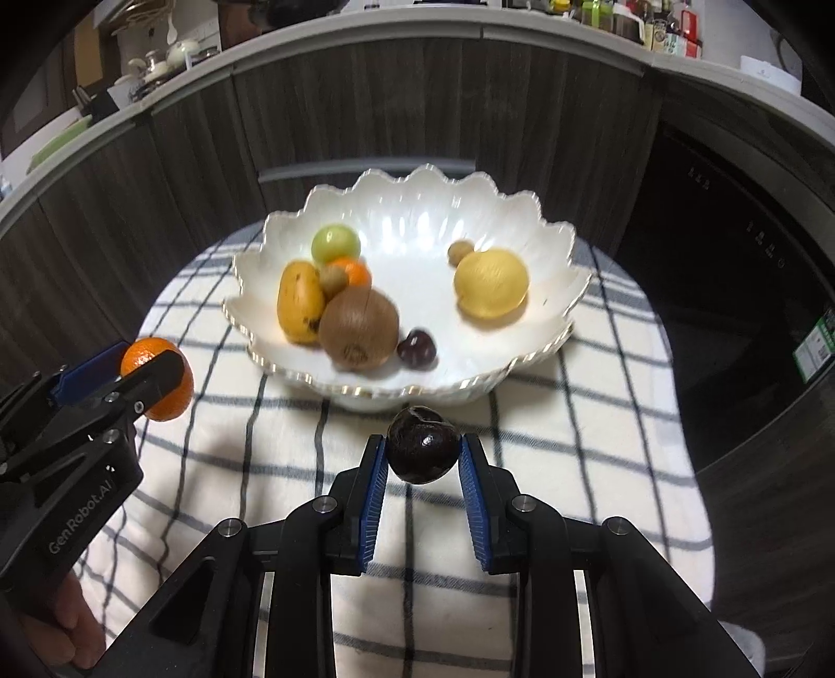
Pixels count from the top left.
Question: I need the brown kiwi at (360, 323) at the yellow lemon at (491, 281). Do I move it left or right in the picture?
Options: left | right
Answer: right

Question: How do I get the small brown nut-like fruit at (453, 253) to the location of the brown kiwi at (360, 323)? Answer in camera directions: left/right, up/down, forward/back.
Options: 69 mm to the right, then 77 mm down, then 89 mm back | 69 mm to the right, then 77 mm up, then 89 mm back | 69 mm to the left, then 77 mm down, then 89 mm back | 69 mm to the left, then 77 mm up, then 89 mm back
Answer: 69 mm to the left, then 77 mm down, then 89 mm back

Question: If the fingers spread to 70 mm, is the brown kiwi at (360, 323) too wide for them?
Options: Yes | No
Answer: No

